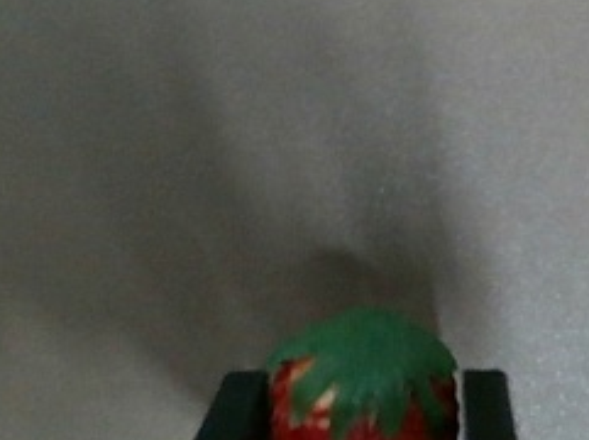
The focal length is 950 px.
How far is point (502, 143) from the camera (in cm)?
17.5
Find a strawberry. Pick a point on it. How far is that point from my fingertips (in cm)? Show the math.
Where the fingertips would meet: pixel (366, 426), depth ≈ 16.4 cm
Strawberry: pixel (365, 419), depth ≈ 13.8 cm
Ahead = object depth − fingertip depth = 13.8 − 16.4 = -2.6 cm
Right of the fingertips ≈ 0.2 cm
Down from the fingertips ≈ -1.0 cm
Distance = √(ahead² + right² + down²) = √((-2.6)² + 0.2² + (-1.0)²) = 2.8 cm
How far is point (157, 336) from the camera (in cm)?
16.6
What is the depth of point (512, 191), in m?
0.175
